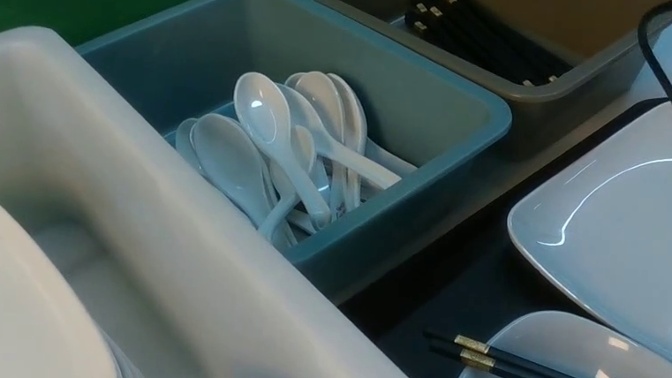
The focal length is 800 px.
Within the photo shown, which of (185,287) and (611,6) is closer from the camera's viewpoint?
(185,287)

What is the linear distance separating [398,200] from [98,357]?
0.649ft

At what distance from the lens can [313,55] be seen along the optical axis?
2.322 ft

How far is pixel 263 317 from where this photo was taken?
377 millimetres

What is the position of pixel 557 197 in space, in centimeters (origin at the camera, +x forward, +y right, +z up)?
(59.7, 16.7, -0.6)

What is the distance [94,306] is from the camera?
0.55 meters

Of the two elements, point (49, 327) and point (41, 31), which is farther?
point (41, 31)

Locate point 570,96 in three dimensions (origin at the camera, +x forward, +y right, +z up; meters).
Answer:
(0.606, 0.178, 0.070)

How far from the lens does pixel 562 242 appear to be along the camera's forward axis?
573 millimetres

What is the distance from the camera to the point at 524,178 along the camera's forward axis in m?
0.63

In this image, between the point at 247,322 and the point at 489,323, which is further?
the point at 489,323

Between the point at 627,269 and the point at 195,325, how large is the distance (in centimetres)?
29.8

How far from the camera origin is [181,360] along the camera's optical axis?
0.50 meters

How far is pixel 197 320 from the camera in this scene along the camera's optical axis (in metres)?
0.46

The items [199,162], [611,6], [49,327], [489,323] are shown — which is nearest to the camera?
[49,327]

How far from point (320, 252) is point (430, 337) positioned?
0.09m

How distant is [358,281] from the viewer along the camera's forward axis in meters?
0.55

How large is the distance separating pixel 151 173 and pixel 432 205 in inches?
7.82

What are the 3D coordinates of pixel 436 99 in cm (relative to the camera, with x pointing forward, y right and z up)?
(60.7, 7.7, 6.8)

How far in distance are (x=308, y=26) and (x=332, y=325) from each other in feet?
1.32

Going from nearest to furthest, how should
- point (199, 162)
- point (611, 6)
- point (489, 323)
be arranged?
1. point (489, 323)
2. point (199, 162)
3. point (611, 6)

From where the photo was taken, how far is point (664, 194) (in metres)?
0.60
